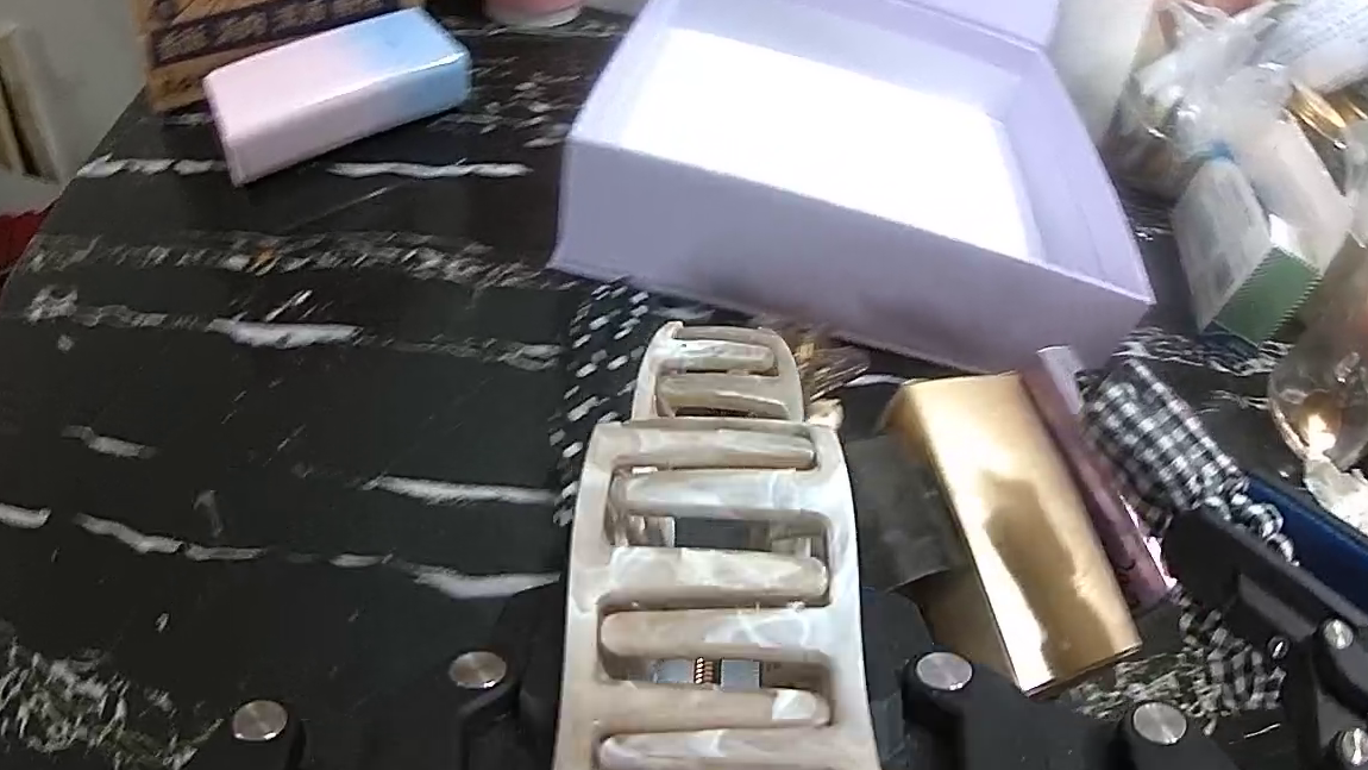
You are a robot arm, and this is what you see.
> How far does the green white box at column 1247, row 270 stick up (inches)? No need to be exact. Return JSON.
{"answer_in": 3}
